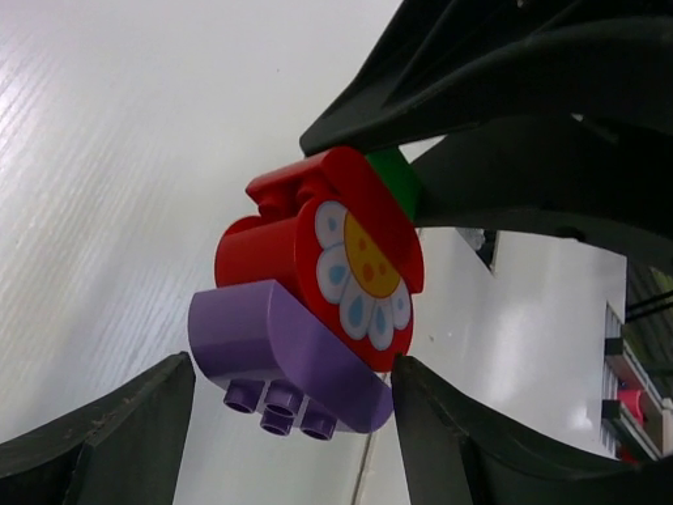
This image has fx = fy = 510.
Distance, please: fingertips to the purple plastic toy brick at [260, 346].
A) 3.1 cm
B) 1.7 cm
A) 3.1 cm
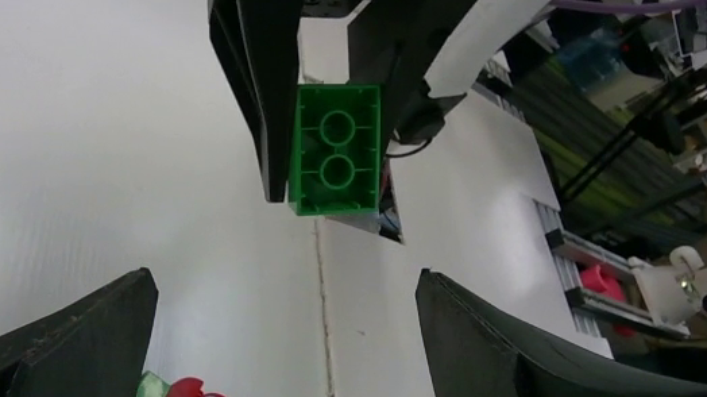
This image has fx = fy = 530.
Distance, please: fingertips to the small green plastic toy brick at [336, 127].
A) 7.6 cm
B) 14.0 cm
A) 7.6 cm
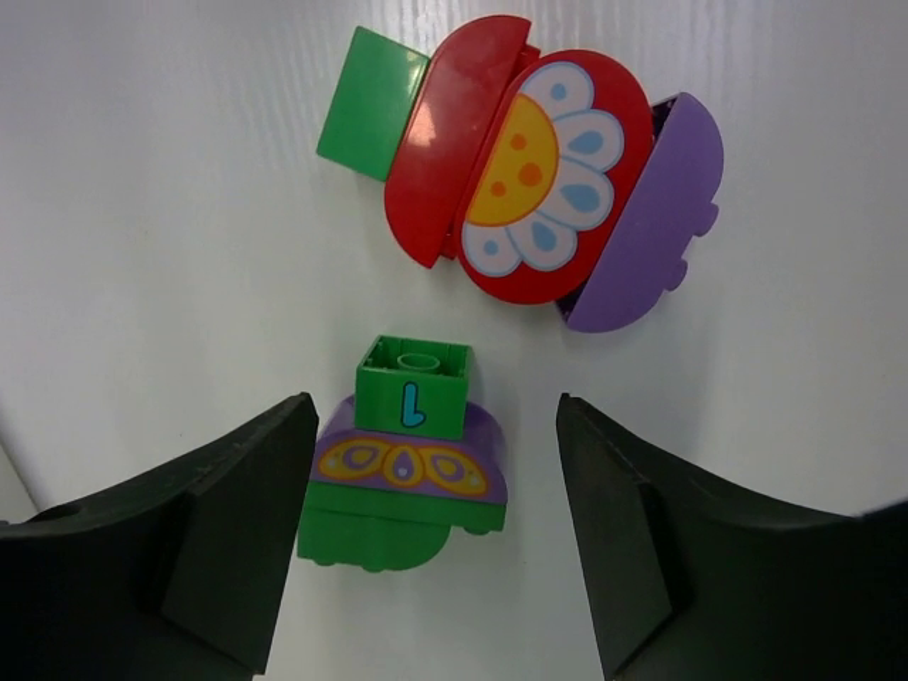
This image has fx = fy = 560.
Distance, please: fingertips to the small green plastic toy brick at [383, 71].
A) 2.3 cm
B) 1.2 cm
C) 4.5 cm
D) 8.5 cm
D) 8.5 cm
